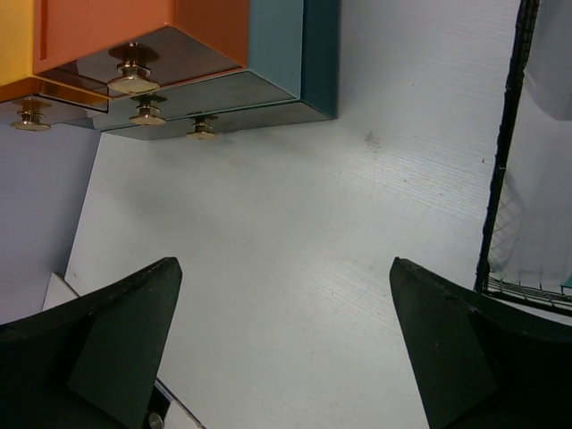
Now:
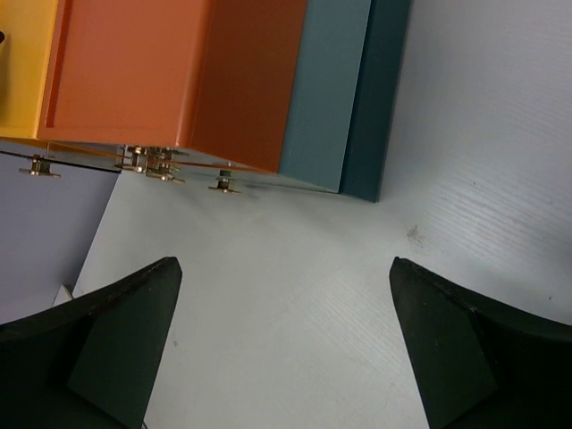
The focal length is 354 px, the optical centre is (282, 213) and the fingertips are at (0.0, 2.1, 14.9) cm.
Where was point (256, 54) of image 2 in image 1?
out of view
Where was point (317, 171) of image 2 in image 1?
[280, 67]
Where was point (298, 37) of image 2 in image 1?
out of view
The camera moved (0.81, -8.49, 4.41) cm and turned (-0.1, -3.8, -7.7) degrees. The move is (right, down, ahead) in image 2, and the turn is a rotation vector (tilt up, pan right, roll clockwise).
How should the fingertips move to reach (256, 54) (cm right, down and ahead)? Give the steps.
Same point in image 1: out of view, so can't triangulate
Depth by eye ≈ 18.2 cm
Right of the camera = (x − centre x) × depth / focal length = (256 − 282) × 18.2 / 354 = -1.3 cm
Down from the camera = (y − centre y) × depth / focal length = (54 − 213) × 18.2 / 354 = -8.2 cm
From the fingertips = (right, down, depth) − fingertips = (-1.3, -8.2, 18.2) − (0.0, 2.1, 14.9) = (-1.3, -10.3, 3.3) cm
Between the fingers? no
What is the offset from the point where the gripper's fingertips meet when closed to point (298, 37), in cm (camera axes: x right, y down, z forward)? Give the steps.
Same point in image 1: out of view, so can't triangulate
Depth by eye ≈ 20.7 cm
Right of the camera = (x − centre x) × depth / focal length = (298 − 282) × 20.7 / 354 = 0.9 cm
Down from the camera = (y − centre y) × depth / focal length = (37 − 213) × 20.7 / 354 = -10.3 cm
From the fingertips = (right, down, depth) − fingertips = (0.9, -10.3, 20.7) − (0.0, 2.1, 14.9) = (0.9, -12.4, 5.8) cm
Between the fingers? no
